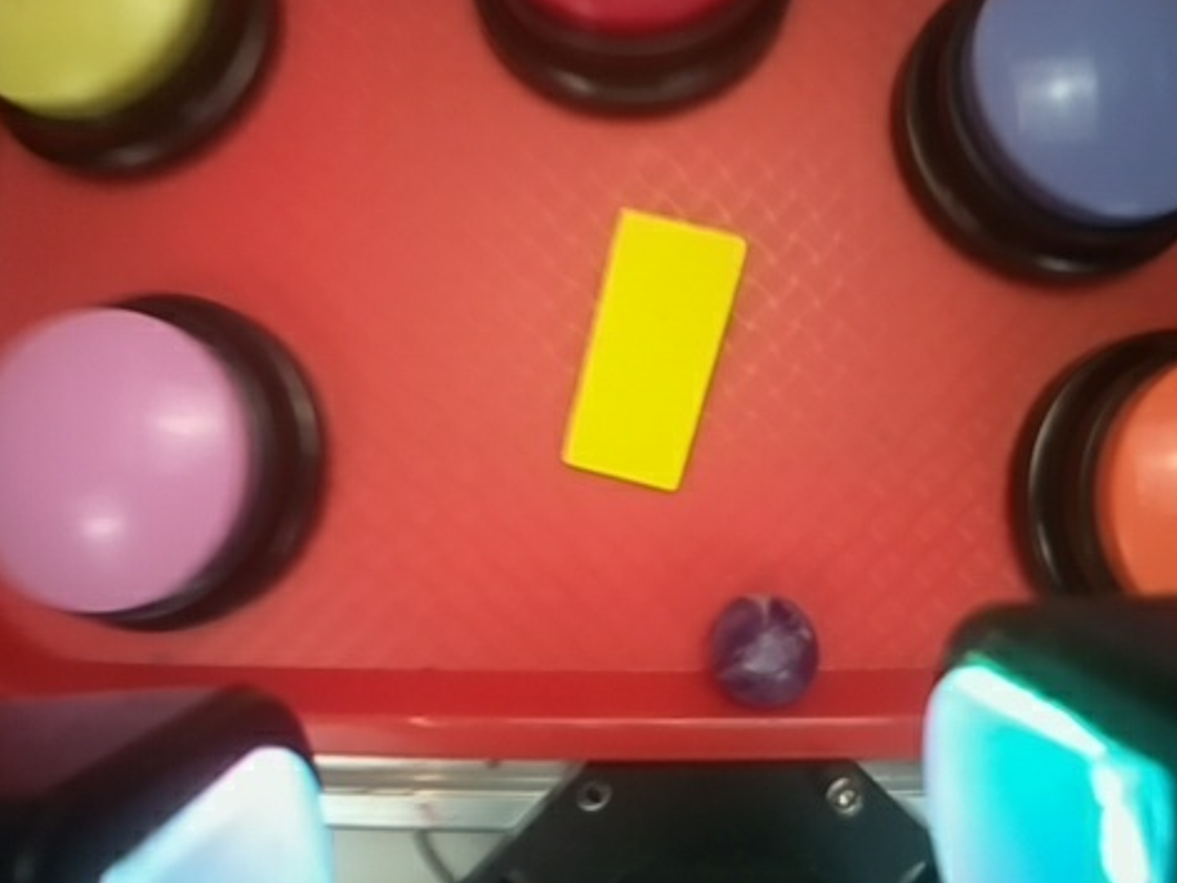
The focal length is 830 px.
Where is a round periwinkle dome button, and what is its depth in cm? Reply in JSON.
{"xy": [1103, 53], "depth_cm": 18.2}
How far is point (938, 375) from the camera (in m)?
0.214
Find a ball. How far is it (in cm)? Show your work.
Pixel: (766, 647)
Opposite edges: (757, 594), (770, 706)
Apparent size = sqrt((770 - 757)^2 + (706 - 594)^2) = 113 px
Real size ≈ 2.5 cm
Depth = focal length * real size / apparent size = 830 * 2.5 / 113 = 18.4 cm
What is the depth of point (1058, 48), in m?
0.183
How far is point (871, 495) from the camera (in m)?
0.211
